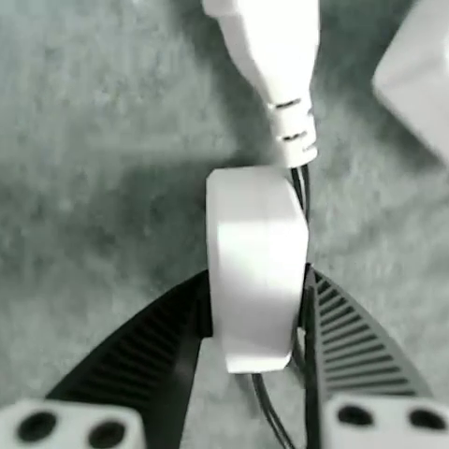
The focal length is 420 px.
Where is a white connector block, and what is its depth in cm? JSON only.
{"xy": [259, 257], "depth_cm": 9.6}
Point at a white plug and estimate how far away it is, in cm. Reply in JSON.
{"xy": [271, 36], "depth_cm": 8.2}
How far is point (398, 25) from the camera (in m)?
0.092
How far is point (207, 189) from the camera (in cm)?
10.5
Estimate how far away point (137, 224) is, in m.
0.115
